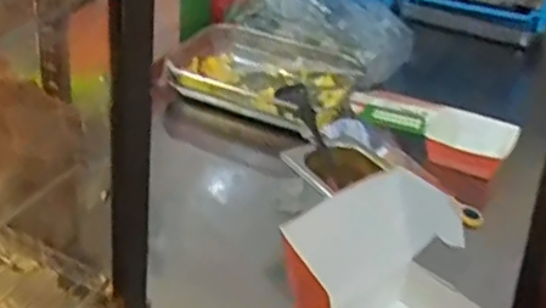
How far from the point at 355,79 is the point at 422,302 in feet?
1.566

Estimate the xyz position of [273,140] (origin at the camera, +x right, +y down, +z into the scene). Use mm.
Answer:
(0, -20, 1033)

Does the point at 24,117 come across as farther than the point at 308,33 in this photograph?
No

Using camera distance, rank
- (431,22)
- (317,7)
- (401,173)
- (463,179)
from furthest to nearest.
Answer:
(431,22) > (317,7) > (463,179) > (401,173)

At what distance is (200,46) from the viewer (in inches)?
46.62

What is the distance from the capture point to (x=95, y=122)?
19.33 inches

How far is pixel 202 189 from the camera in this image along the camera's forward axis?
3.689ft

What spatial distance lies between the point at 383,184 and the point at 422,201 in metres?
0.045

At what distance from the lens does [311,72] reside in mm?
1127

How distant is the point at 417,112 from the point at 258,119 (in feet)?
0.779

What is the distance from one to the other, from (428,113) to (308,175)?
1.140 ft

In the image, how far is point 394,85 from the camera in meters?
1.320

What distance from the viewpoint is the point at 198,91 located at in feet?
3.415

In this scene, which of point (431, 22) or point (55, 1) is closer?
point (55, 1)

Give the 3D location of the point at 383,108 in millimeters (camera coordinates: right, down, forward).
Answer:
(165, -67, 1033)

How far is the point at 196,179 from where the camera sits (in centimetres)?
112.0

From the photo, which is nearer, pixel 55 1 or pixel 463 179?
pixel 55 1

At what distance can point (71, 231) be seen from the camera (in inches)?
22.72

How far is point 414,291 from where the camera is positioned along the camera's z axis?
2.414ft

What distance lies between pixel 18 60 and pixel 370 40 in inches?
31.85

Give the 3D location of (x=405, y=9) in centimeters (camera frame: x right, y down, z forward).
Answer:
(28.1, -30.7, 147.8)

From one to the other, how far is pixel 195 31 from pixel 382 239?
26.66 inches

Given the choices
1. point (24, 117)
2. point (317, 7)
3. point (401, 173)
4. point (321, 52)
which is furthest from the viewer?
point (317, 7)
